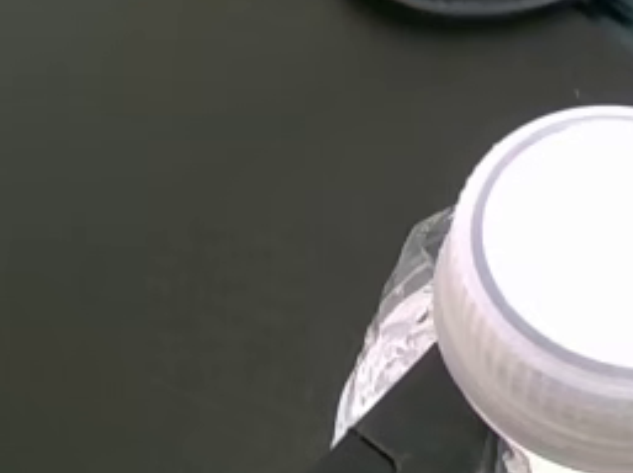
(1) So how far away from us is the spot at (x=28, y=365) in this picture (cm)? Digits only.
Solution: 39.7
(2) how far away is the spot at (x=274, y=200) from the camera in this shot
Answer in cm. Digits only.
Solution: 43.0
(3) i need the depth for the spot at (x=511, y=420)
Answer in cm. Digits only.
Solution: 7.5
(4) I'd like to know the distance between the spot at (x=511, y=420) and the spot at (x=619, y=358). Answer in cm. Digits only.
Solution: 1.1
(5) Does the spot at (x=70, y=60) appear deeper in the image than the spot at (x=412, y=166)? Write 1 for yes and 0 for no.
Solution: 1
